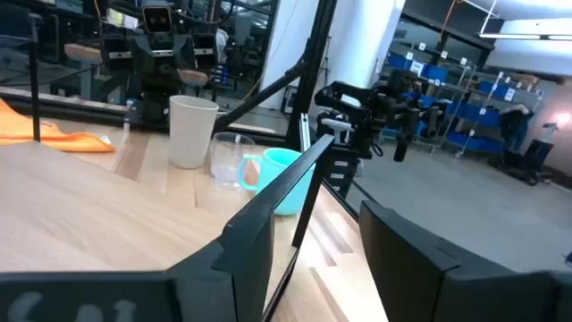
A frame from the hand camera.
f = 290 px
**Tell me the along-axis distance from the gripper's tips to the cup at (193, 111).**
Close to 40.1 cm.

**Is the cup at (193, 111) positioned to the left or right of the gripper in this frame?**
I'm going with left.

